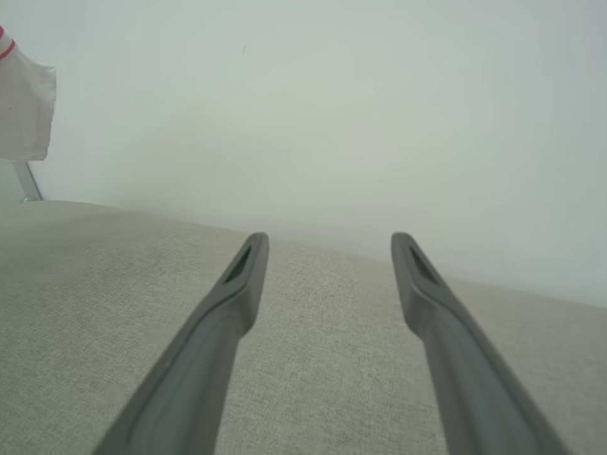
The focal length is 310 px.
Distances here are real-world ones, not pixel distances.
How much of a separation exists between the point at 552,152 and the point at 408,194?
21.9 centimetres

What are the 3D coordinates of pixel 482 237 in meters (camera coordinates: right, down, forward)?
(0.309, 0.017, 0.510)

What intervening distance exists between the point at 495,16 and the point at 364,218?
0.35 metres

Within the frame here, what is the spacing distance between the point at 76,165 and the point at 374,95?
0.73 metres

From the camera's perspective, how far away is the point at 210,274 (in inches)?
14.60

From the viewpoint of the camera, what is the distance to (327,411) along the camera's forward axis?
0.23 meters

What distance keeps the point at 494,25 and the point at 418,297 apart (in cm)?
48.0

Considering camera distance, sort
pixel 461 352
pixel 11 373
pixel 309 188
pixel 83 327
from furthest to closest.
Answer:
pixel 309 188
pixel 83 327
pixel 11 373
pixel 461 352

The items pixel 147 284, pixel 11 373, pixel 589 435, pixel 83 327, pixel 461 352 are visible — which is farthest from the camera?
pixel 147 284

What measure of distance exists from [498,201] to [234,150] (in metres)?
0.48

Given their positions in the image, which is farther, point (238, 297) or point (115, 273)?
point (115, 273)

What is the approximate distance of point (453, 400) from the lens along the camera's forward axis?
6.1 cm

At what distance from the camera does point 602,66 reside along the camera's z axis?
0.36m

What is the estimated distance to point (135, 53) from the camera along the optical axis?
58.5 cm

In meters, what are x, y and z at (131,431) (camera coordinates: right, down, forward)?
(-0.030, 0.035, 0.054)

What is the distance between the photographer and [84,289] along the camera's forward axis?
0.34m

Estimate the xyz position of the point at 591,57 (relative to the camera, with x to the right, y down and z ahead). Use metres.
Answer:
(0.379, -0.226, 0.362)

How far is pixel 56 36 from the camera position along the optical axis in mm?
630

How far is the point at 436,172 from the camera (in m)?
0.49

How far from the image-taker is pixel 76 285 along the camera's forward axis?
13.80 inches

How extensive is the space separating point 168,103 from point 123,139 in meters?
0.16

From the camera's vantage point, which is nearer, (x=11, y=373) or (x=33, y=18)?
(x=11, y=373)

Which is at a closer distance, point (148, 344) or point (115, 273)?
point (148, 344)
